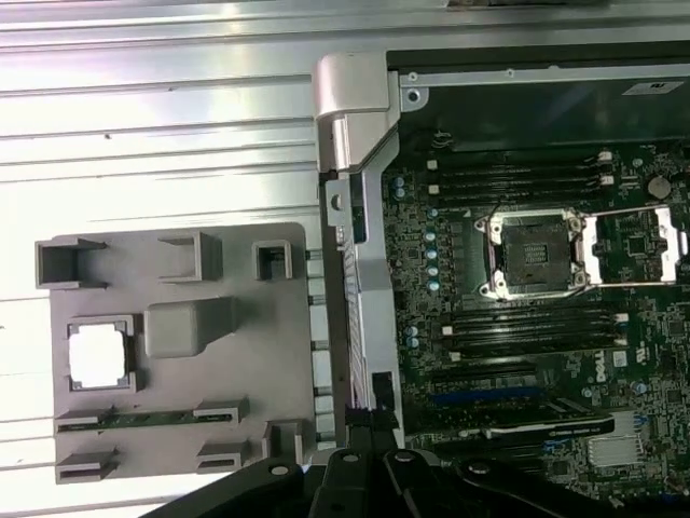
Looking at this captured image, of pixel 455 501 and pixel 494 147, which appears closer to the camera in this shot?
pixel 455 501

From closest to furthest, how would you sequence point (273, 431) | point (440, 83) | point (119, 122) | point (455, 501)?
1. point (455, 501)
2. point (440, 83)
3. point (273, 431)
4. point (119, 122)

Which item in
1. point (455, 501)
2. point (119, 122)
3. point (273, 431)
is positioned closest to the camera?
point (455, 501)

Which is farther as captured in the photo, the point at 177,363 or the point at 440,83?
the point at 177,363

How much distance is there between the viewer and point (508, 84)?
218 mm

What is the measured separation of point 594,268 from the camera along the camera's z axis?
1.166 ft

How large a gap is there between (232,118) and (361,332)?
0.26 m

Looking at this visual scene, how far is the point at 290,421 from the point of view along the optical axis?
36.1 centimetres

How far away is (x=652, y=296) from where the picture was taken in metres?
0.37

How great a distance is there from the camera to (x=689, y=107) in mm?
295

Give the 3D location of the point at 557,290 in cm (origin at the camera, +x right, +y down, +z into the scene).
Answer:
(18.4, 2.2, 36.3)

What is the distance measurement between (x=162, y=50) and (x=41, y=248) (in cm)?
20.0

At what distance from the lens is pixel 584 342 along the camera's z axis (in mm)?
360

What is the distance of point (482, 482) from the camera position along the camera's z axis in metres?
0.10

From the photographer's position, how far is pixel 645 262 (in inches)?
14.56

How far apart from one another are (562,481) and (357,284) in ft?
0.95

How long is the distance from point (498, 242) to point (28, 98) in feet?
1.41

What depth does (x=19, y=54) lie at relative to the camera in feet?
1.23

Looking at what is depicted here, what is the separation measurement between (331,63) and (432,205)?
0.17 meters

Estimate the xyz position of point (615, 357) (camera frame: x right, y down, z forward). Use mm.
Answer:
(235, 80, 365)

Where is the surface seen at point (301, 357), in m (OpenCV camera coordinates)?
(-0.036, 0.079, 0.367)

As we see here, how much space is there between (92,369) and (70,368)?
1.08 inches

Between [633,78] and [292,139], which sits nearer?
[633,78]
